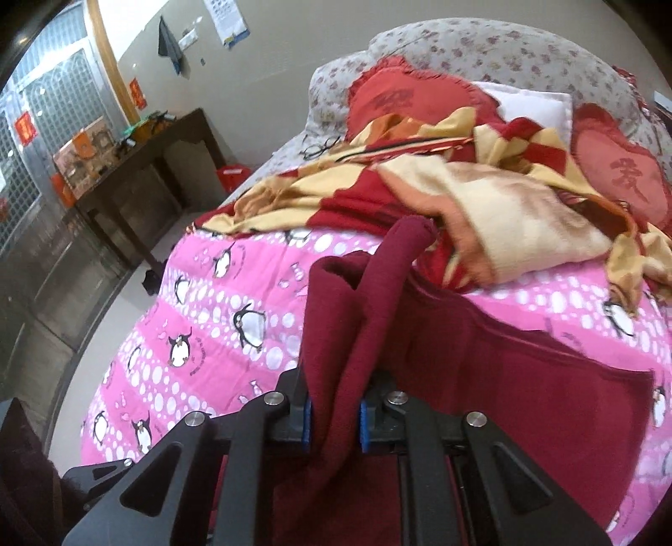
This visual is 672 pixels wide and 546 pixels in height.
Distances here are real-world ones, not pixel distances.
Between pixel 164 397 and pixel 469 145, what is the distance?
1.744 ft

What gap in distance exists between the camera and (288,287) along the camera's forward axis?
0.873ft

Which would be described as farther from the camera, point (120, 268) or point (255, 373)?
point (120, 268)

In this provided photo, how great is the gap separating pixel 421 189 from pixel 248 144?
1440 millimetres

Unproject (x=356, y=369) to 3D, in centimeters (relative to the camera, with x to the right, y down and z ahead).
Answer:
(0.7, 3.0, 8.5)

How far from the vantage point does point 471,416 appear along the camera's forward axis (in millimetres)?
64

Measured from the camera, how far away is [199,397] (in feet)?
0.801

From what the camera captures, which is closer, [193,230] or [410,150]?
[410,150]

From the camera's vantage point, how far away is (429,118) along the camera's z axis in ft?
1.367

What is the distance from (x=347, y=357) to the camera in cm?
8.8

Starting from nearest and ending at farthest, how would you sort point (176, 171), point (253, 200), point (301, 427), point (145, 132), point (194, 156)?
point (301, 427) < point (253, 200) < point (145, 132) < point (194, 156) < point (176, 171)

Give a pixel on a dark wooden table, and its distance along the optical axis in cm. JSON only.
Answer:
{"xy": [139, 168], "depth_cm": 101.1}

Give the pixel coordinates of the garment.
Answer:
(357, 303)

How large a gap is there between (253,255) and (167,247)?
6.208 ft

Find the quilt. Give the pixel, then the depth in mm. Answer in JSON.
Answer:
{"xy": [210, 315], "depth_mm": 303}

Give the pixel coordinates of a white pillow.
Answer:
(534, 105)

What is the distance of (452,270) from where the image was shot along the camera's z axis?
0.678 feet

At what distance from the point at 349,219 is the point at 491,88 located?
0.556 meters

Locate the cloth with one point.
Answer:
[525, 378]

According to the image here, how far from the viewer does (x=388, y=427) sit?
0.224 feet

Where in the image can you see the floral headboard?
(462, 46)

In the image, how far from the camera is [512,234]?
0.180m

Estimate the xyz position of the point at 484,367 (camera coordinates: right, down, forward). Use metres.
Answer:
(0.092, 0.053, 0.135)
